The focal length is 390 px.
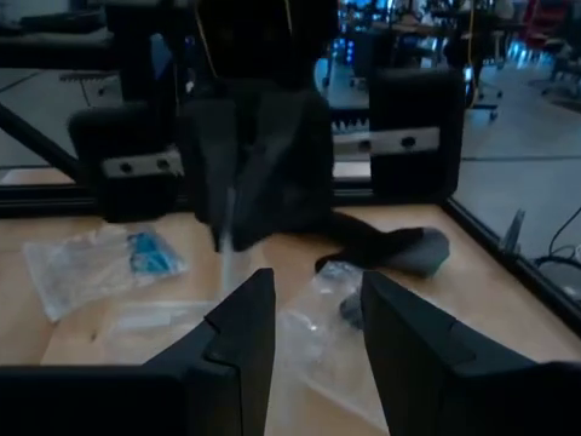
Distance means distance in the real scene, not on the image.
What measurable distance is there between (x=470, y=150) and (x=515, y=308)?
2953 millimetres

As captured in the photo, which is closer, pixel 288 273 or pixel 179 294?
pixel 179 294

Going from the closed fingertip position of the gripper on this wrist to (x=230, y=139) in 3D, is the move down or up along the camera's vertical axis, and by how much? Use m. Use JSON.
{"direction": "up", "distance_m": 0.053}

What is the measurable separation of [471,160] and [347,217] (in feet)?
8.976

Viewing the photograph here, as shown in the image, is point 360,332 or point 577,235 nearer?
point 360,332

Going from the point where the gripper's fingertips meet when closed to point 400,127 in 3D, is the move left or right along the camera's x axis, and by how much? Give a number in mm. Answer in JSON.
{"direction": "right", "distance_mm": 45}

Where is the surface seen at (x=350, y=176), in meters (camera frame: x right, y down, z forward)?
(0.103, -0.072, 0.687)

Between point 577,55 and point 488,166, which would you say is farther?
point 577,55

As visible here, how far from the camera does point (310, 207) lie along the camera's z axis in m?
0.184

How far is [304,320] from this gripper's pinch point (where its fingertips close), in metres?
0.293

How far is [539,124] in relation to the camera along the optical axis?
3.830 m

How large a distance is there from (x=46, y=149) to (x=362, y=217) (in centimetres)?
44.6

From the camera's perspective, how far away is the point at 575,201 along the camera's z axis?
2.384m

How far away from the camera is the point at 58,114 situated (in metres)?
3.100

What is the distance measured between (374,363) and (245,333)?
0.124ft

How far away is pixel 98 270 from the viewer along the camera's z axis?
44.1 cm

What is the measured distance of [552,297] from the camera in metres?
0.438

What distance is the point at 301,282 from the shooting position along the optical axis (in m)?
0.450

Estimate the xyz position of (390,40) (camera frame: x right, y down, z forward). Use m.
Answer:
(1.028, -1.834, 4.101)

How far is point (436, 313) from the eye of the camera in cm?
7.7

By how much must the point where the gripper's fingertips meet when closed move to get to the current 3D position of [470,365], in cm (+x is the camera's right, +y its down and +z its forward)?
(2.0, 0.3, -5.1)

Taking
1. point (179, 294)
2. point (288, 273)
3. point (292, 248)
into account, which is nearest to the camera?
point (179, 294)

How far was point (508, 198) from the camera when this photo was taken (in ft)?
7.841

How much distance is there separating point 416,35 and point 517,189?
7.183 feet

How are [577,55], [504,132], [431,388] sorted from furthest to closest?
[577,55], [504,132], [431,388]

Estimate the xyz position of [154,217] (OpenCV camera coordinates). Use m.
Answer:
(-0.078, 0.000, 0.221)

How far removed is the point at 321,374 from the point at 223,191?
24.8 cm
